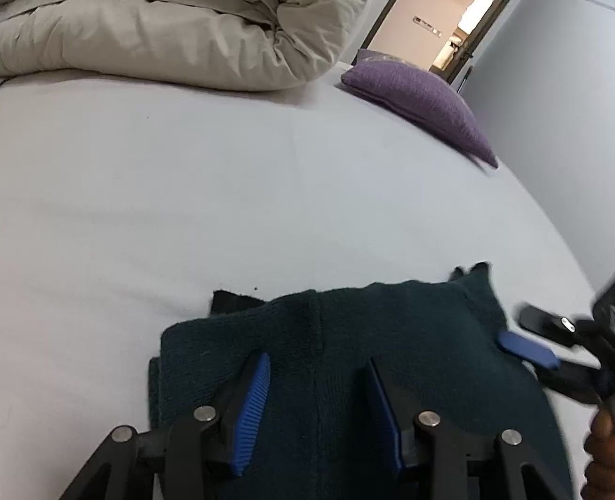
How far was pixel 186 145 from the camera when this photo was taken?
22.2cm

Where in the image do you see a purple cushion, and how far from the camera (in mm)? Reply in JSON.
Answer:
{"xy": [419, 94], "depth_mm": 559}

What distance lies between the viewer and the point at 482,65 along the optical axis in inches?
77.01

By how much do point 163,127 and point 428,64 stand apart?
10.515ft

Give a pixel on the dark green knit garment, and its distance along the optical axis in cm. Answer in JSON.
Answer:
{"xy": [362, 339], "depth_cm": 13.5}

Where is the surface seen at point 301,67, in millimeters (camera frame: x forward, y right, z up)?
(311, -9, 230)

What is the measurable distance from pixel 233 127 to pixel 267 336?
227 mm

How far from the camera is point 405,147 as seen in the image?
0.439 metres

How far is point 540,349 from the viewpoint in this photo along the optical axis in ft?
0.538

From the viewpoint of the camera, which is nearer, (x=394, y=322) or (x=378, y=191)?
(x=394, y=322)

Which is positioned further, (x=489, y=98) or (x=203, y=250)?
(x=489, y=98)

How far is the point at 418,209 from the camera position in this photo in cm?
29.9

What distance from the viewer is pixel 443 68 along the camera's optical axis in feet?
7.309

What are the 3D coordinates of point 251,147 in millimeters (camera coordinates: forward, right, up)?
(253, -52, 95)

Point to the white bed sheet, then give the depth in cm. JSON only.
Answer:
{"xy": [175, 197], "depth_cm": 17.8}

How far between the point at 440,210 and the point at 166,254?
0.300 metres

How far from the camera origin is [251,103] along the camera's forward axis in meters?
0.331

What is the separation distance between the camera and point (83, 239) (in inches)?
5.12

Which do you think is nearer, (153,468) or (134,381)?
(153,468)

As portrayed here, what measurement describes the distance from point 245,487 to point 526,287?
392mm

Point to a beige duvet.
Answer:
[151, 23]
